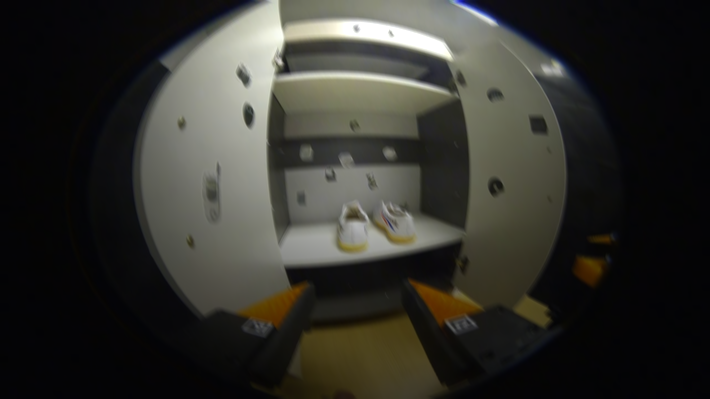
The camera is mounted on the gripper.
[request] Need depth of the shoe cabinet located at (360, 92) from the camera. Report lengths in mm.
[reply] 399
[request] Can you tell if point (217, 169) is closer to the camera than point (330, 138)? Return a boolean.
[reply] True
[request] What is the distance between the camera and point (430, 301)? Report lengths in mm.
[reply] 99
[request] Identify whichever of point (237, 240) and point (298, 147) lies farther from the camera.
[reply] point (298, 147)
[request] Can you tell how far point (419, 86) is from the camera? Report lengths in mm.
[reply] 342
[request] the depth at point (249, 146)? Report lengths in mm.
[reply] 199
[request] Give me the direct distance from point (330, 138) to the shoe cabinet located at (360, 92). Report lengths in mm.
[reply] 213
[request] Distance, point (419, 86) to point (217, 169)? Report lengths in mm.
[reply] 474
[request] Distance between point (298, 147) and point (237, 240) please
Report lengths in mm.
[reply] 464
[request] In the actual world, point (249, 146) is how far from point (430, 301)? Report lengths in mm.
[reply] 276
